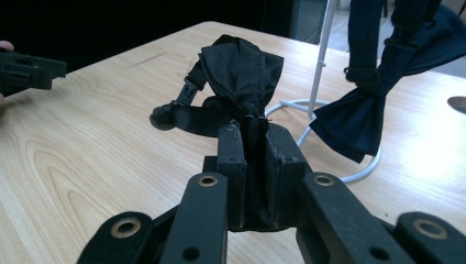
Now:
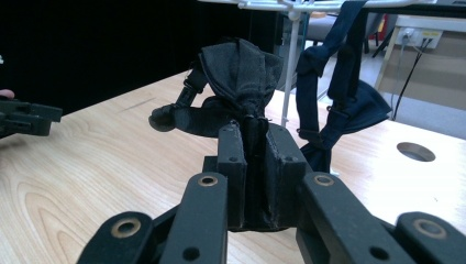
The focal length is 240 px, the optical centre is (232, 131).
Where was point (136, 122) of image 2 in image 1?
[147, 78]
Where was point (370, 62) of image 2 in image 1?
hidden
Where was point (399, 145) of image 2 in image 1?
[450, 100]
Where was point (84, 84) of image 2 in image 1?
[93, 44]
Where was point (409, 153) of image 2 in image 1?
[461, 109]
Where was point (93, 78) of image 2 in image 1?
[102, 38]
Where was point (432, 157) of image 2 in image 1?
out of view
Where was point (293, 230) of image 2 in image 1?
hidden
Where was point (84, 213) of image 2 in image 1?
[94, 173]
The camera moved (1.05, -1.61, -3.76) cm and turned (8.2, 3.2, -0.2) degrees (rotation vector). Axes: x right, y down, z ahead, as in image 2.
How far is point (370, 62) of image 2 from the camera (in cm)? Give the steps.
Match in image 1: hidden, so can't triangulate
Estimated depth ≈ 286.0 cm
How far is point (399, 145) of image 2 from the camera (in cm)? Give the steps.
Match in image 1: (450, 100)
Lens distortion: small
Corrected for the turn = (450, 100) rotated by (-8.2, -3.2, 0.2) degrees = (425, 136)
Disparity in x = 425 − 399 = 26 px
Pixels from centre = 425 − 232 = 193 px
Depth = (focal length × move right − pixels from centre × move ahead) ÷ disparity = (240 × 1.05 − 193 × (-3.76)) ÷ 26 = (252 − (-725.68)) ÷ 26 = 977.68 ÷ 26 = 37.6 cm
